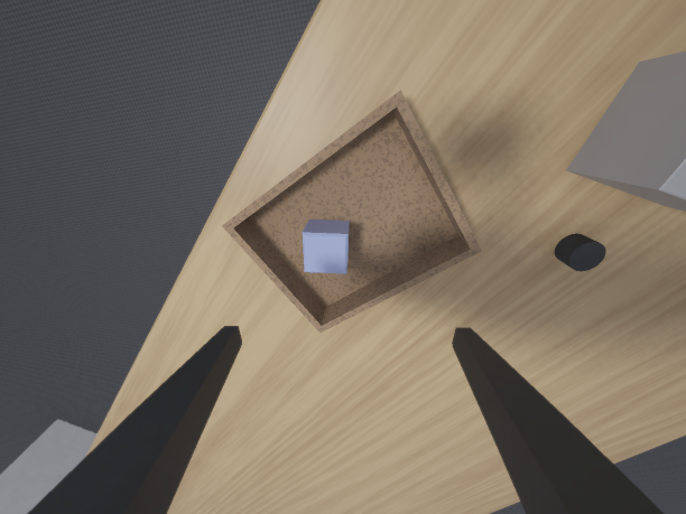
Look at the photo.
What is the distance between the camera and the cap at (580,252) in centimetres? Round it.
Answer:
18 cm or so.
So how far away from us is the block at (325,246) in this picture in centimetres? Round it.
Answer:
The depth is 17 cm.
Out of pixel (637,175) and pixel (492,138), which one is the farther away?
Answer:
My answer is pixel (492,138).
